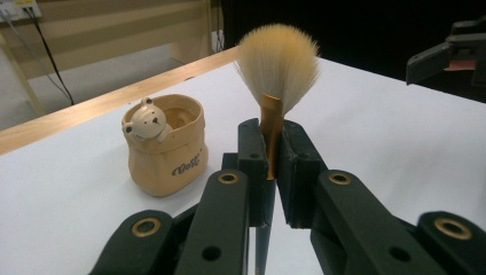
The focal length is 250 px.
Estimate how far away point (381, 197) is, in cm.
26.2
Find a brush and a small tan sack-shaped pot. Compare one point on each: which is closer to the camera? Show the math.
Brush: pixel (277, 67), depth ≈ 9.2 cm
Small tan sack-shaped pot: pixel (164, 134), depth ≈ 21.3 cm
Depths: 9.2 < 21.3
Closer: brush
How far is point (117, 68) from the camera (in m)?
2.158
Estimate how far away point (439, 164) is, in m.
0.301
